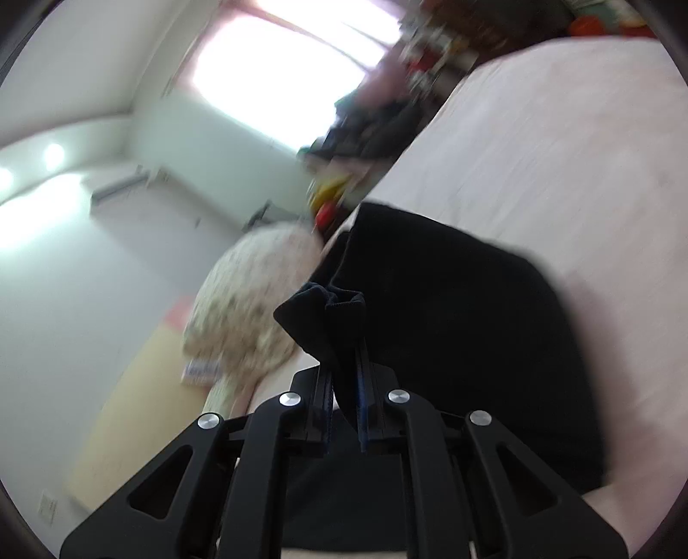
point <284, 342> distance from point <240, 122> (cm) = 218
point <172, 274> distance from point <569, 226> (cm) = 212
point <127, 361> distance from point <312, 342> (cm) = 153
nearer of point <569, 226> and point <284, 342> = point <569, 226>
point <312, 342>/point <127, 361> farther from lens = point <127, 361>
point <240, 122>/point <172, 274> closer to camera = point <172, 274>
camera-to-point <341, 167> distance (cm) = 215
